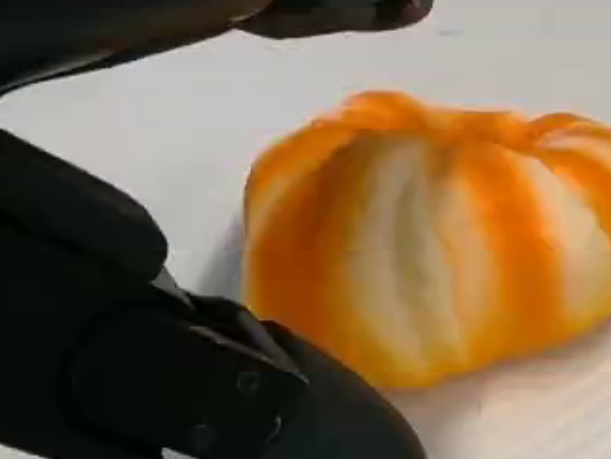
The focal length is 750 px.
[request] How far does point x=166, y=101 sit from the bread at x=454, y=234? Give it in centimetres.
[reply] 20.3 cm.
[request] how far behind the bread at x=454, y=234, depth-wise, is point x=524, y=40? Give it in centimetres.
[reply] 11.6 cm.
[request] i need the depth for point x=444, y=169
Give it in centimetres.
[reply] 17.9 cm.
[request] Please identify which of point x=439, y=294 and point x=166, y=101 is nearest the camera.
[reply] Point x=439, y=294.
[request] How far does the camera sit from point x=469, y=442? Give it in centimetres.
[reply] 18.1 cm.
